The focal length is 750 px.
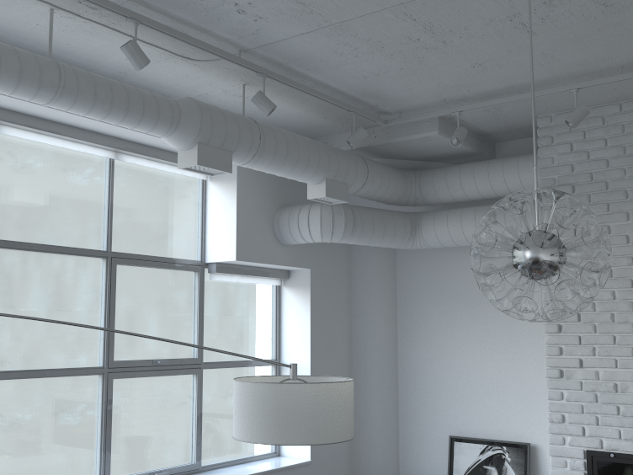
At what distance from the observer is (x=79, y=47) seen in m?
4.18

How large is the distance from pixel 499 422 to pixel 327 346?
5.03 feet

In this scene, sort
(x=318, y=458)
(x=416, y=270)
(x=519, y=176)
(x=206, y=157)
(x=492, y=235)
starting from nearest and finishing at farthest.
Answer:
(x=492, y=235)
(x=206, y=157)
(x=519, y=176)
(x=318, y=458)
(x=416, y=270)

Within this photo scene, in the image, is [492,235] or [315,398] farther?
[492,235]

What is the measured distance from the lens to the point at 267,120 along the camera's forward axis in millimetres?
5665

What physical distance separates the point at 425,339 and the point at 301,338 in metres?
1.12

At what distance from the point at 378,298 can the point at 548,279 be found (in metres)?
3.85

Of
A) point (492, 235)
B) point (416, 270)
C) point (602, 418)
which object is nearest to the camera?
point (492, 235)

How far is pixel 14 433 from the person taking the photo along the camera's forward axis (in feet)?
67.8

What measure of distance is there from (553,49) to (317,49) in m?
1.33

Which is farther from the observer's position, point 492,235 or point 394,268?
point 394,268

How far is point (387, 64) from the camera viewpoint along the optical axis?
4.49 metres

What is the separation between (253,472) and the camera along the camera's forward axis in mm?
5551

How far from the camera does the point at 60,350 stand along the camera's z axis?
72.8 feet

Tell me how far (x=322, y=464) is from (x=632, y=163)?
11.0 ft

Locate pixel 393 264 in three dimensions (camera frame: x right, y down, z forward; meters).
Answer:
(0.70, 0.25, 6.80)

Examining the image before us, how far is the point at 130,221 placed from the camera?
25548mm

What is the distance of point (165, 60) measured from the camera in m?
4.39

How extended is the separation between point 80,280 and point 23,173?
377cm

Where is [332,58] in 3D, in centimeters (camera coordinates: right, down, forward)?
(10, -105, 439)

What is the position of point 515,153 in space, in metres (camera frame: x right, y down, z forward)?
(1.65, -0.70, 6.27)

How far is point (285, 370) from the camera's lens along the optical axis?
633cm

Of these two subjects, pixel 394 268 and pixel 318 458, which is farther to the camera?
pixel 394 268
